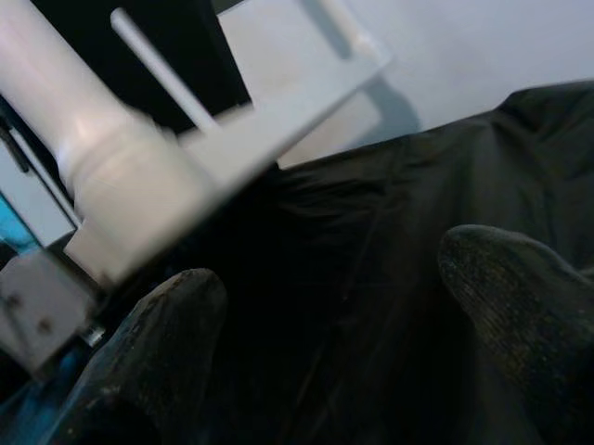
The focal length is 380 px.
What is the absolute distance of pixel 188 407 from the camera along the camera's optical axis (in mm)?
73

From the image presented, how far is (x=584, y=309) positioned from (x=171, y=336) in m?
0.072

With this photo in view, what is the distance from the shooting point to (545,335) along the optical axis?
64 millimetres

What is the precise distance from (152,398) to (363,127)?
0.647 m

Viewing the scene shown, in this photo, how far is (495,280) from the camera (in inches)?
3.03

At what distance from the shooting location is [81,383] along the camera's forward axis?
0.205ft

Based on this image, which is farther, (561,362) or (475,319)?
(475,319)

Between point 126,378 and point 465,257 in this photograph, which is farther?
point 465,257

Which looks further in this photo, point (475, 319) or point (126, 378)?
point (475, 319)

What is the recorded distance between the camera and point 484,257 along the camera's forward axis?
8.1cm

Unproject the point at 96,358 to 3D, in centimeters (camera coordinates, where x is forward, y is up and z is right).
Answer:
(6.6, -2.5, -3.5)

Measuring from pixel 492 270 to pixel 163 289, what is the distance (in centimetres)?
6.9

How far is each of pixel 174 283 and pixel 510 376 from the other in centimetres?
7.1

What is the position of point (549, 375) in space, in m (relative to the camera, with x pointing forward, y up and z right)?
(0.064, -0.027, 0.044)

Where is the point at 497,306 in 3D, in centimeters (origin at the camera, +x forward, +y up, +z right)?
(7.6, -1.8, 4.1)

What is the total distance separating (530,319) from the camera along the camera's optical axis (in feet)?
0.220

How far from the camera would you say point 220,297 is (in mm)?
96

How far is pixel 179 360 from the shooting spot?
7.1cm

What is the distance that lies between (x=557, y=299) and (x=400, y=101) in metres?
0.609

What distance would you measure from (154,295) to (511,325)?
0.236 ft

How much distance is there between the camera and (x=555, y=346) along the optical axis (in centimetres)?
6.2
